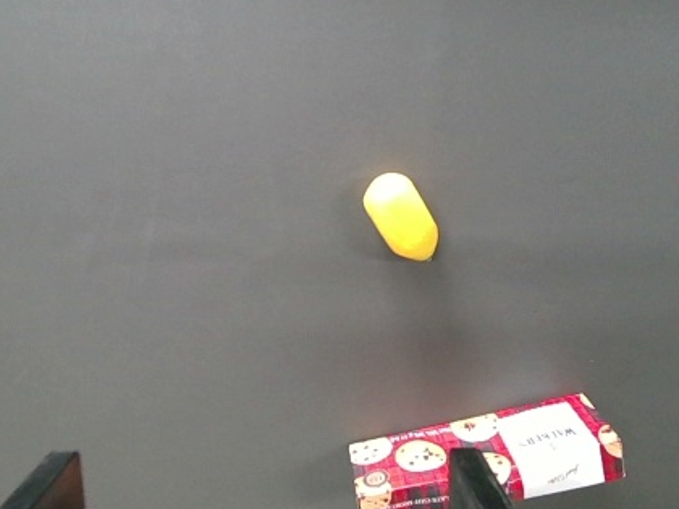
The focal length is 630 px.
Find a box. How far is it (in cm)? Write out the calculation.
Position in the image: (545, 448)
Endpoints: (354, 489), (614, 432)
Span in pixels = √((614 − 354)² + (489 − 432)²) = 266 px
Actual span ≈ 24.5 cm
Depth = focal length × actual span ÷ span in pixels = 630 × 24.5 ÷ 266 = 58.0 cm
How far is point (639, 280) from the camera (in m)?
0.598
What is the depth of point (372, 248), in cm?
59.3
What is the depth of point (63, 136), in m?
0.570
